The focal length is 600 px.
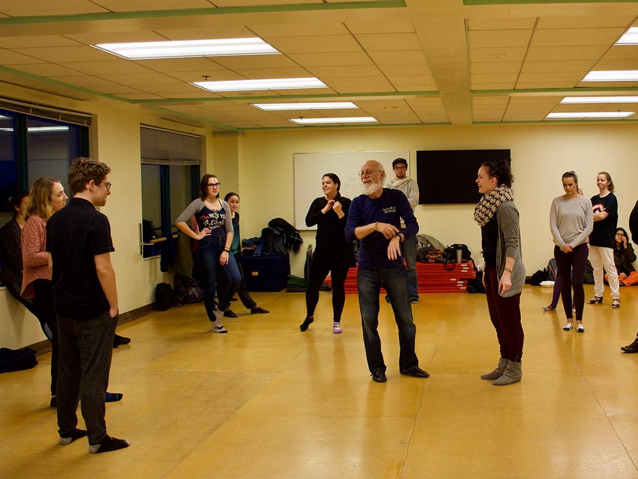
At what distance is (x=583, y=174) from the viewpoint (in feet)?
32.2

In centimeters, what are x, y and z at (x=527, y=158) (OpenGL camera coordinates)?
(348, 135, -993)

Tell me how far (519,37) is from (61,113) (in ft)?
15.5

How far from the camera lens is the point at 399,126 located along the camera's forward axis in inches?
397

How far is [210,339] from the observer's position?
606 centimetres

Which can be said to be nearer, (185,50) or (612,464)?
(612,464)

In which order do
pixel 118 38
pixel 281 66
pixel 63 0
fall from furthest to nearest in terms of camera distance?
pixel 281 66
pixel 118 38
pixel 63 0

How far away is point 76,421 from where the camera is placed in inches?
135

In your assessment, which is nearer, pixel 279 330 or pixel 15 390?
pixel 15 390

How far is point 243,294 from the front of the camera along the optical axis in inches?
295

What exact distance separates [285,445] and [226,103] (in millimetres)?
5039

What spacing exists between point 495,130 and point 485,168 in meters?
6.36

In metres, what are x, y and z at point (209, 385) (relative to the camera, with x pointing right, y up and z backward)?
(-0.81, -1.08, -4.45)

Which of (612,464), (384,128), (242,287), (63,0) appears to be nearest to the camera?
(612,464)

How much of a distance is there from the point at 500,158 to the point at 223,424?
7578 mm

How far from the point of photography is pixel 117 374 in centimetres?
482

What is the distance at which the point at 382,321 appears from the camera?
6.62m

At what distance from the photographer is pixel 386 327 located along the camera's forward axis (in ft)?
20.6

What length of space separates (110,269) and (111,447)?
98 cm

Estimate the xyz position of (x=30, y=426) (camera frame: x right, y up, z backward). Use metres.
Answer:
(-1.78, -1.16, -3.74)

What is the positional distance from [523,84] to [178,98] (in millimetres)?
3879

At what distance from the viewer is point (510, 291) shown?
3.89 metres

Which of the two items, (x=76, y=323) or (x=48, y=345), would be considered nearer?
(x=76, y=323)
